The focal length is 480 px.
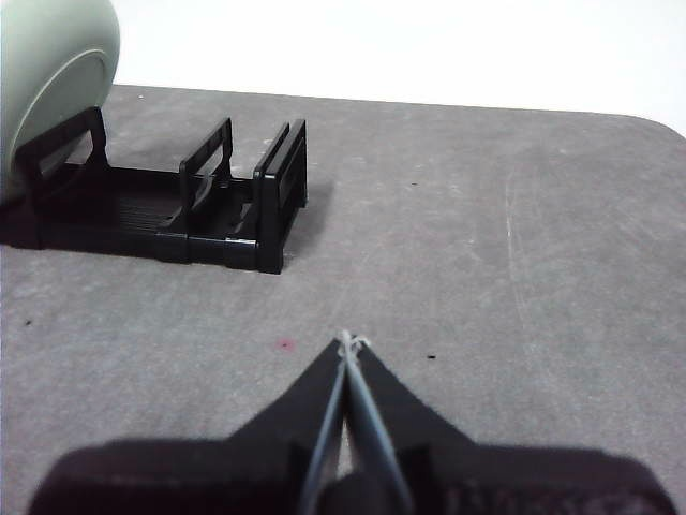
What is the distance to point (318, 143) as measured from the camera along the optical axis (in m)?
0.570

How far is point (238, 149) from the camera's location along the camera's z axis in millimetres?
542

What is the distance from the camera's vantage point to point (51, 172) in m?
0.377

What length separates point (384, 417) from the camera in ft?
0.285

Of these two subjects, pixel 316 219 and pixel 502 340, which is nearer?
pixel 502 340

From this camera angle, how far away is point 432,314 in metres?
0.321

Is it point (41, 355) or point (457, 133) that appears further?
point (457, 133)

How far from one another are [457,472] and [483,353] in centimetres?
25.2

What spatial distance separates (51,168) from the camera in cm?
37.5

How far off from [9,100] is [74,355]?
6.14 inches

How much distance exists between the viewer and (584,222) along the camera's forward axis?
0.433 m

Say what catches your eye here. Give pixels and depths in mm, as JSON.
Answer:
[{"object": "grey bench", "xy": [513, 247], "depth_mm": 394}, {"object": "black plate rack", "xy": [204, 209], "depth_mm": 388}, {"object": "pale green plate", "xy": [48, 64], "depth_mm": 302}]

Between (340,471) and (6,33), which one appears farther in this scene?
(6,33)

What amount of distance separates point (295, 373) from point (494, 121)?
20.23 inches

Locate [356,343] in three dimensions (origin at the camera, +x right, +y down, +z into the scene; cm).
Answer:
(0.1, 2.3, 12.5)

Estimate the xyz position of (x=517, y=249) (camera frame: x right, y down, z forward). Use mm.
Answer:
(134, -5, 393)

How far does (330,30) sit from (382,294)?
1.563ft

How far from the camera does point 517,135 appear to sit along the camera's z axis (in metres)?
0.614
